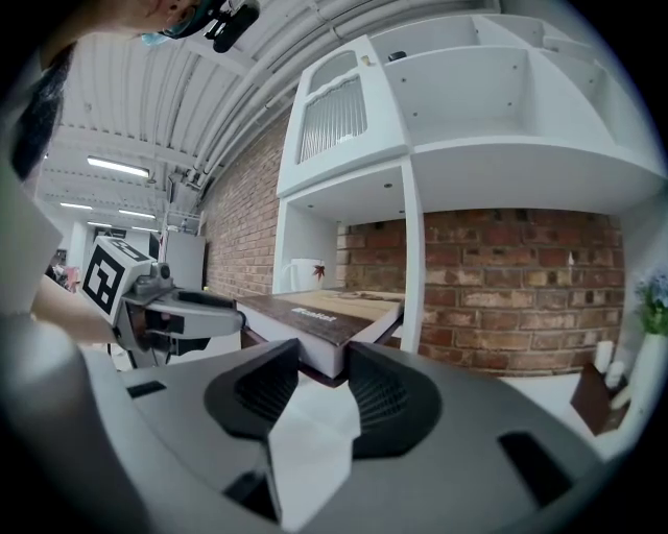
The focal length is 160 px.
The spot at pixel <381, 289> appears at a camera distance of 50.5 cm.
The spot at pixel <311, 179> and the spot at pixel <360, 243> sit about 32.3 cm from each other.
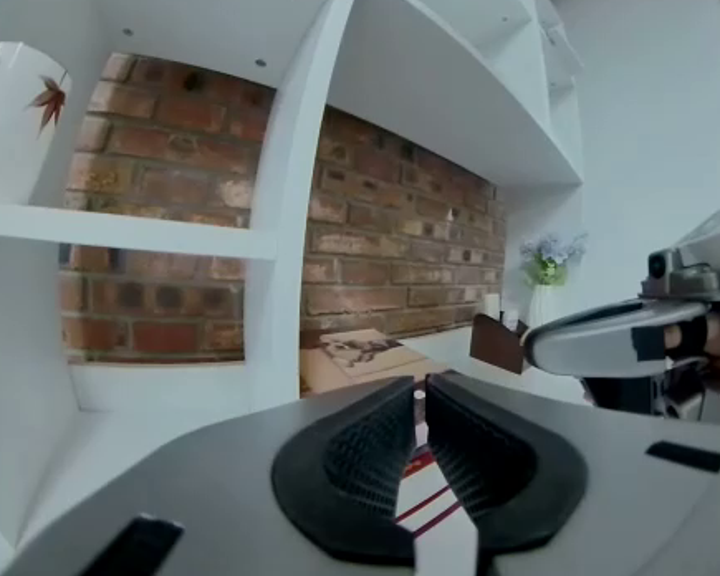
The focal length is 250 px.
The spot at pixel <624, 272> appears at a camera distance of 39.0 cm.
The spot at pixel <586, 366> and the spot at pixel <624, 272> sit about 61.2 cm from each other.
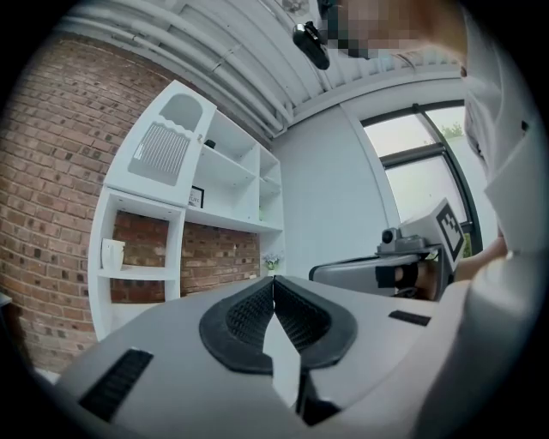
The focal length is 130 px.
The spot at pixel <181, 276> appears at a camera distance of 59.8 cm.
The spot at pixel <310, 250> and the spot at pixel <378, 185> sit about 81.3 cm from each other.
